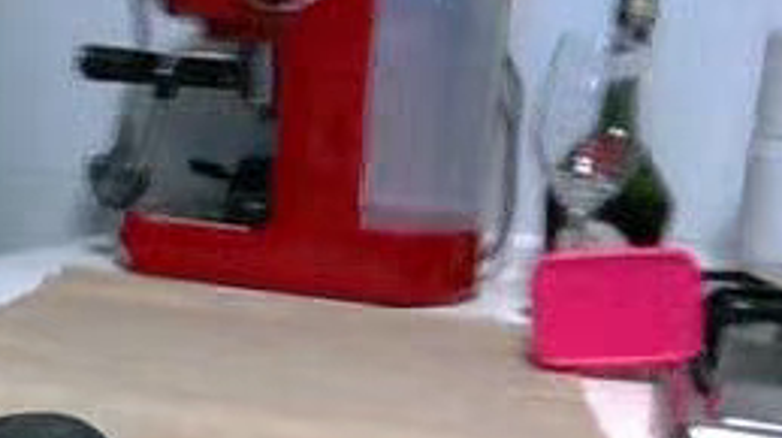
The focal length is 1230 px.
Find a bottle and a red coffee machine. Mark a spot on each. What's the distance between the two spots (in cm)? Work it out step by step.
Bottle: at (635, 215), depth: about 84.8 cm
Red coffee machine: at (354, 4), depth: about 76.6 cm
Offset across the image: about 22.6 cm
Depth offset = 84.8 - 76.6 = 8.2 cm
Straight-line distance = sqrt(offset across the image^2 + depth offset^2) = sqrt(22.6^2 + 8.2^2) = 24.0 cm
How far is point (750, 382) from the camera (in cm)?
58.2
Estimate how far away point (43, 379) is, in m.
0.52
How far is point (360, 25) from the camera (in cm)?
77.0
